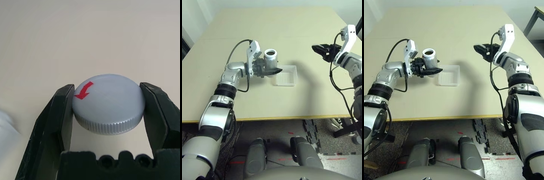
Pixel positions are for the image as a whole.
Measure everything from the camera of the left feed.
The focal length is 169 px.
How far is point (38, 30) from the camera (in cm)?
40.3
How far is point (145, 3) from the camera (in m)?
0.406
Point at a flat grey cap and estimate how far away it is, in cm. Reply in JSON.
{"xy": [108, 102], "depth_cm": 10.9}
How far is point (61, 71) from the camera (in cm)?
28.9
